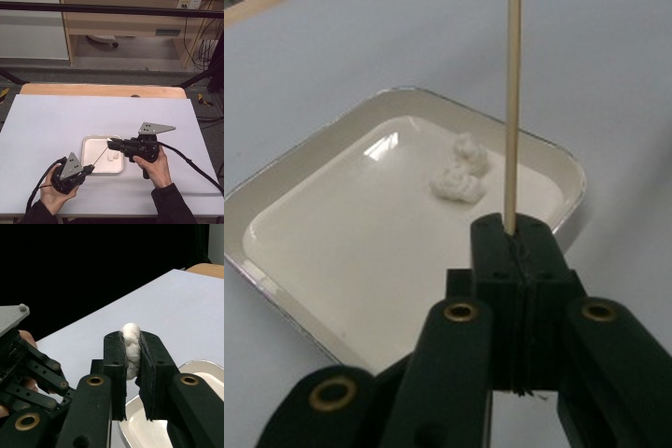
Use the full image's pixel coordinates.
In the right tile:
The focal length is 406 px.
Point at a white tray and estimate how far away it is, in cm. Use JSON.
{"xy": [301, 183], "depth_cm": 23.3}
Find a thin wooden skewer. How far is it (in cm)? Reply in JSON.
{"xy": [514, 112], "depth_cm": 10.9}
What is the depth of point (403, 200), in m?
0.220
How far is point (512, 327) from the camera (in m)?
0.081
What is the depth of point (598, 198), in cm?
21.5
